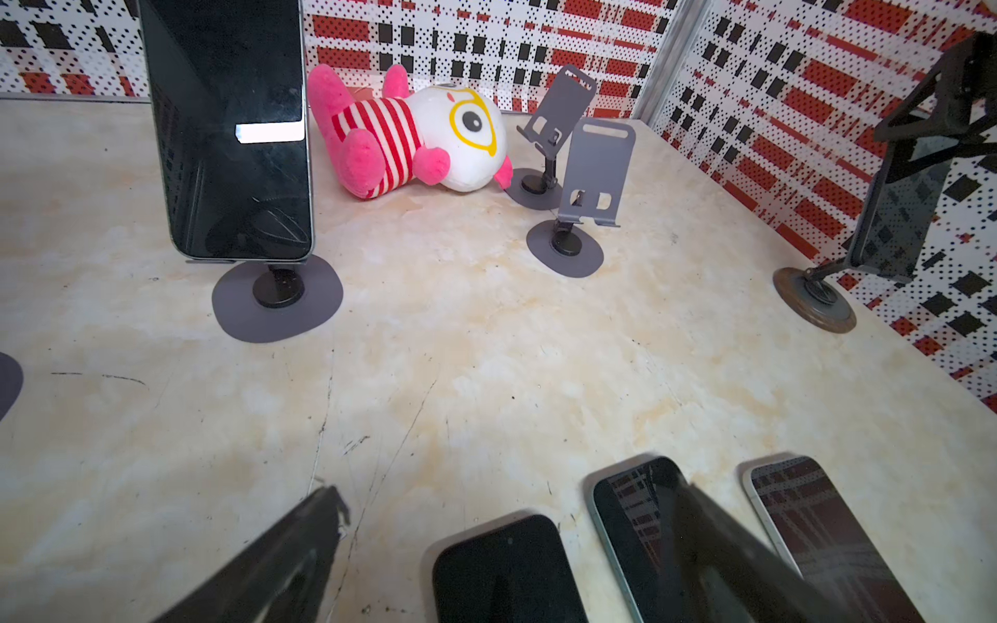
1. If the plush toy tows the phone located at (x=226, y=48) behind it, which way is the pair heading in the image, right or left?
right
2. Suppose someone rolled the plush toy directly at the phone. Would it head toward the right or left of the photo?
left
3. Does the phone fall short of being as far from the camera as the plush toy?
yes
